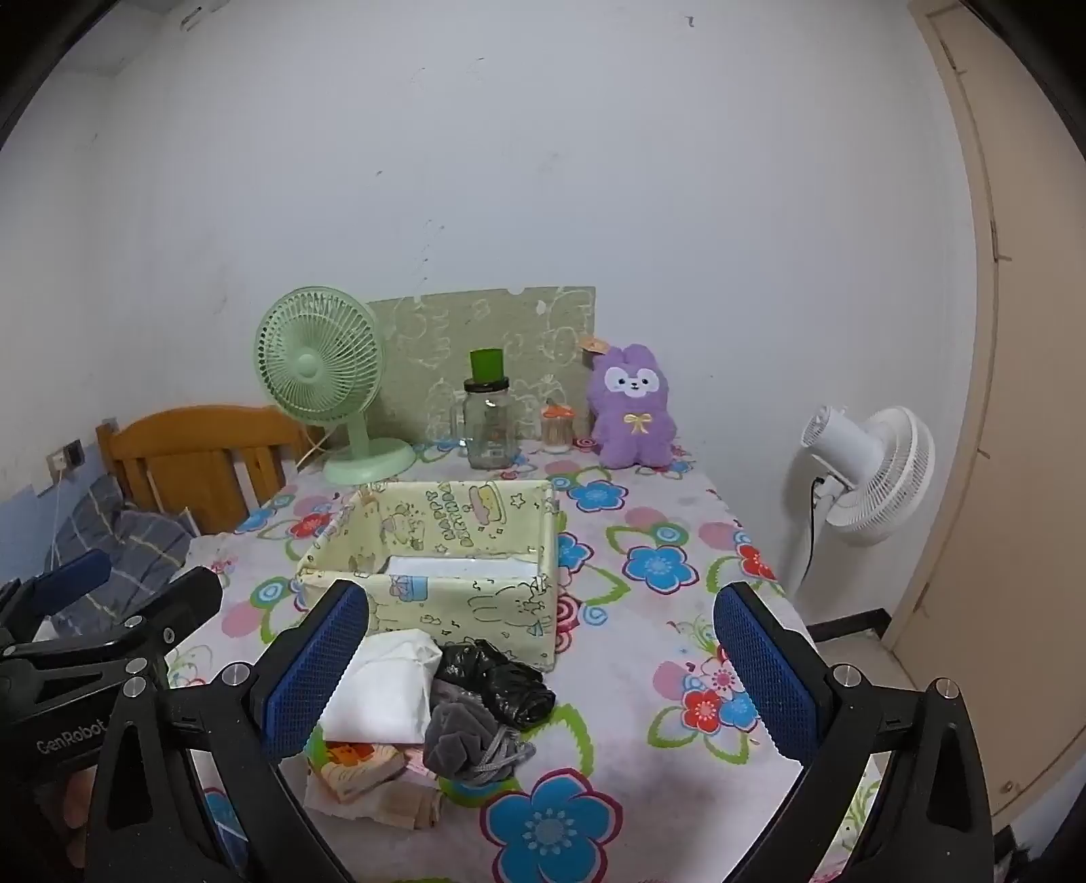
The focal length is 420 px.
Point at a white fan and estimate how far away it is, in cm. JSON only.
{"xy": [880, 461], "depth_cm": 57.9}
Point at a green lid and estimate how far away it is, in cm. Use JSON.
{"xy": [488, 366], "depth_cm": 62.3}
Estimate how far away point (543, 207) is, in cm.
63.4
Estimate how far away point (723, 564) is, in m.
0.417
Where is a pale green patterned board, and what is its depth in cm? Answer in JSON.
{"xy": [432, 332], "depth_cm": 72.9}
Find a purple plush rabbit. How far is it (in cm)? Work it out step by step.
Location: (628, 388)
Endpoints: (594, 412), (666, 403)
Span in the image = sqrt((666 - 594)^2 + (412 - 403)^2) = 73 px
Actual span ≈ 12.1 cm
Depth = focal length * actual span / span in the image = 420 * 12.1 / 73 = 69.6 cm
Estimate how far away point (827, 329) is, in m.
0.691
